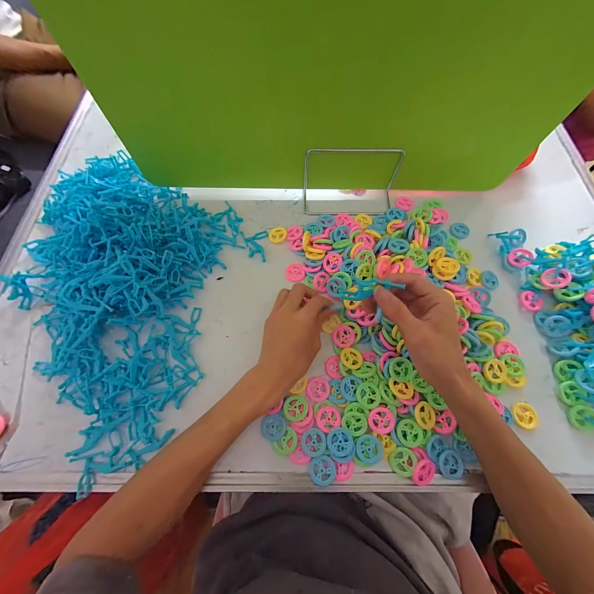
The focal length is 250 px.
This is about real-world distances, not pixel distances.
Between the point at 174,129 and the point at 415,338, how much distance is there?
0.444 metres

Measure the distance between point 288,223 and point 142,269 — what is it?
9.03 inches

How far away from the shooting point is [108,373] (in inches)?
12.45

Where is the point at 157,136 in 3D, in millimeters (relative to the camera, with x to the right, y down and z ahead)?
(-208, -239, 376)

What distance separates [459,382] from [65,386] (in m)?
0.453

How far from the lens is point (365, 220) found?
16.79 inches

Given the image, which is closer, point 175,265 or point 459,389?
point 459,389

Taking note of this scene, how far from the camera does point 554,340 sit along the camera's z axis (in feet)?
1.141

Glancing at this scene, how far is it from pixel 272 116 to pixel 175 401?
0.481 m

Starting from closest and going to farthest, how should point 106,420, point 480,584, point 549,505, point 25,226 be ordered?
point 549,505
point 106,420
point 480,584
point 25,226

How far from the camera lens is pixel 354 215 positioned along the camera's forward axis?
0.429m

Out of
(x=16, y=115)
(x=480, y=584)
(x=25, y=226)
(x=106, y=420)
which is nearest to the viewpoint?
(x=106, y=420)

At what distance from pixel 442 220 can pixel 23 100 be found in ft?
3.833

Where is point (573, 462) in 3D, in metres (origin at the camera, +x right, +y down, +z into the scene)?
(0.335, 0.200, 0.307)

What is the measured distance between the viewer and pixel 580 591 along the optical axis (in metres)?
0.212

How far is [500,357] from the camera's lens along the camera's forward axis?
0.339m

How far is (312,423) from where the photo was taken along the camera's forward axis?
30.8 cm

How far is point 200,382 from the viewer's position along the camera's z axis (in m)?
0.331

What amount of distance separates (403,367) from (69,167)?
661mm

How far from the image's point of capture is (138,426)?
30.4cm

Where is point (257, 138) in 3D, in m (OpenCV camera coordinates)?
(-0.071, -0.284, 0.452)

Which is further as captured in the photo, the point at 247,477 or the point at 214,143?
the point at 214,143

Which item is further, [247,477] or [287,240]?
[287,240]
